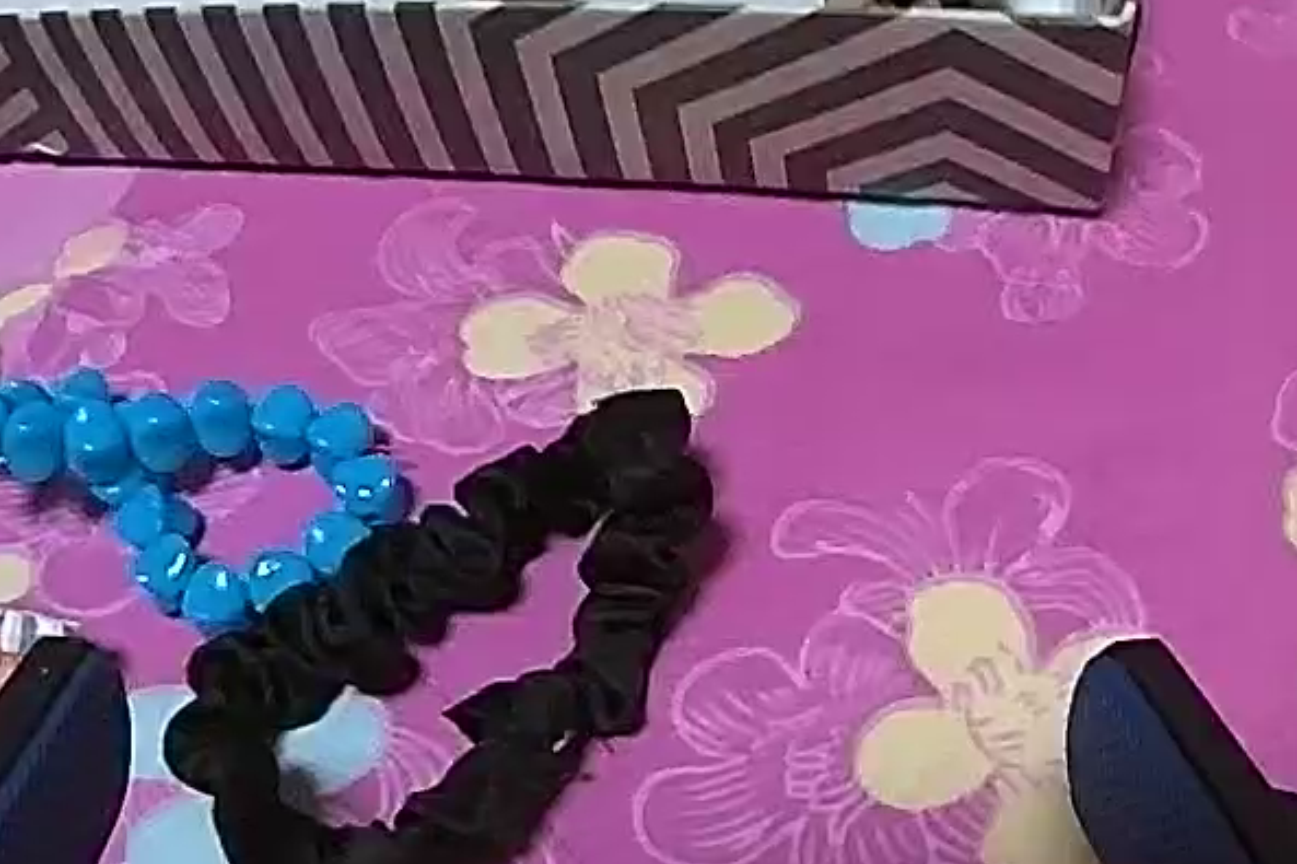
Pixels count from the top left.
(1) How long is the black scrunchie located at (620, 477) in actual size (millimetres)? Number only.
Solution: 67
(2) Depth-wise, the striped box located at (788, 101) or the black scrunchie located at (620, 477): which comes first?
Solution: black scrunchie
